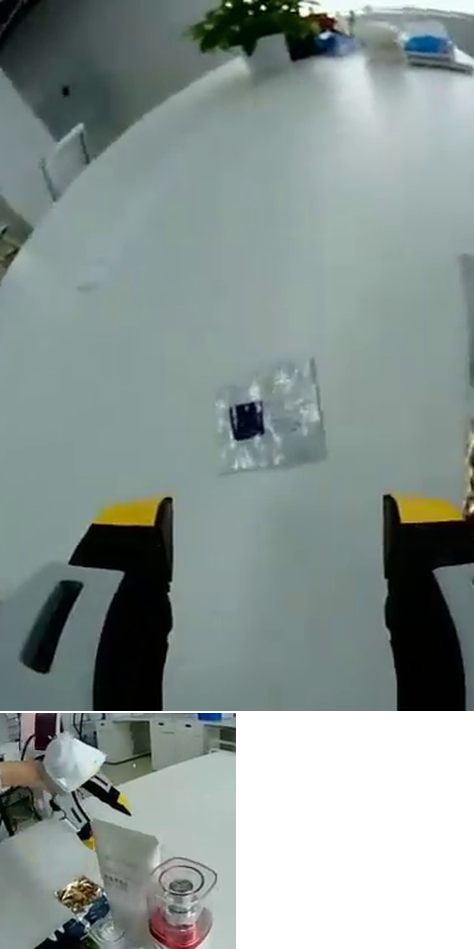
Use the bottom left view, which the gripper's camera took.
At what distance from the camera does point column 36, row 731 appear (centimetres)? That's 70.9 cm.
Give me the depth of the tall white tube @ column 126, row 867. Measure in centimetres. Maybe 17.0 cm.
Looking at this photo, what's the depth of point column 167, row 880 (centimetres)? Approximately 14.8 cm.
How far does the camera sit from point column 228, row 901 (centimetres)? Looks like 31.9 cm.
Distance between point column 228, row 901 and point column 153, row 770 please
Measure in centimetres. They're about 308.4 cm apart.
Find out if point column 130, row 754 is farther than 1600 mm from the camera Yes.
